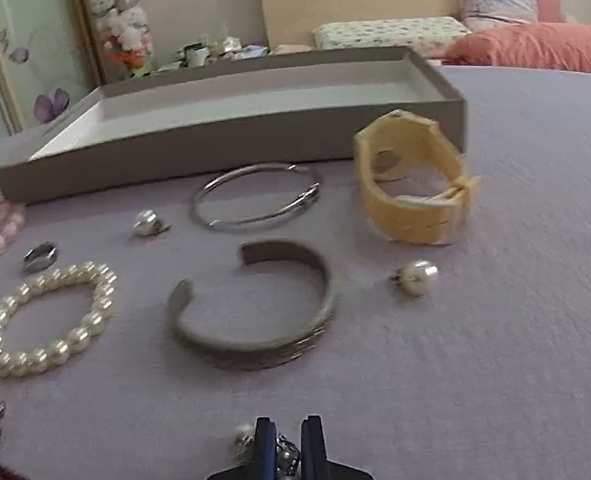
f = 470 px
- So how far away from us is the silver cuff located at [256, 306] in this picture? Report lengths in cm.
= 18.1
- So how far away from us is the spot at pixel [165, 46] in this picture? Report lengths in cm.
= 218.2
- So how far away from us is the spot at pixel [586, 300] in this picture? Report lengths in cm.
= 16.1
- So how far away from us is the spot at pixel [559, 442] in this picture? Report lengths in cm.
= 11.3
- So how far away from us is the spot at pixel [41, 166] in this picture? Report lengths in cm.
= 28.9
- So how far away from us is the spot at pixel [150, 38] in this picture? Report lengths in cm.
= 215.6
